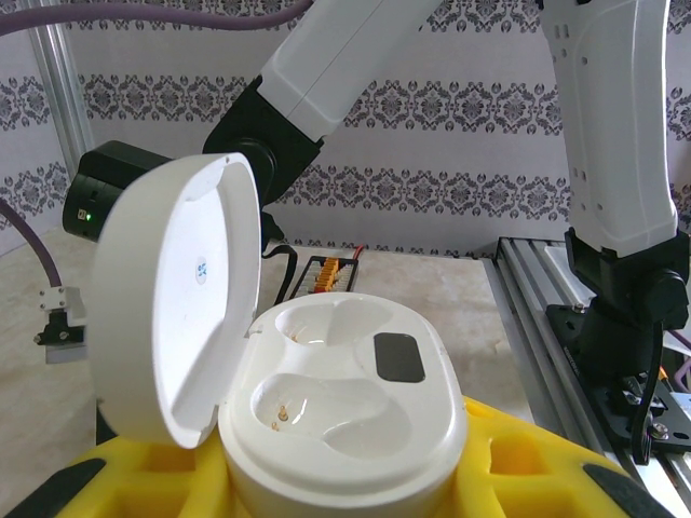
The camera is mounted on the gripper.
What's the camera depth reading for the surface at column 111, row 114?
71.0 cm.

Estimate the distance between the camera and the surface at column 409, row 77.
61.5 cm.

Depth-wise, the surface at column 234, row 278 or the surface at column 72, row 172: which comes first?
The surface at column 234, row 278.

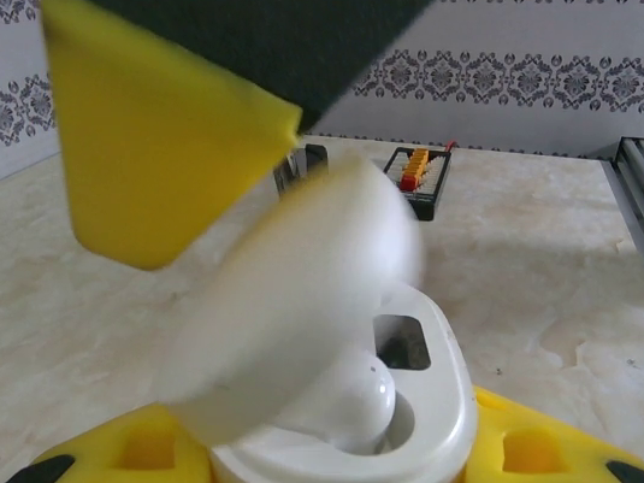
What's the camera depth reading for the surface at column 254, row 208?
50.0 cm.

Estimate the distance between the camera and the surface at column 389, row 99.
71.2 cm.

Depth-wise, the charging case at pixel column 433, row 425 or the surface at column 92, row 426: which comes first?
The charging case at pixel column 433, row 425.

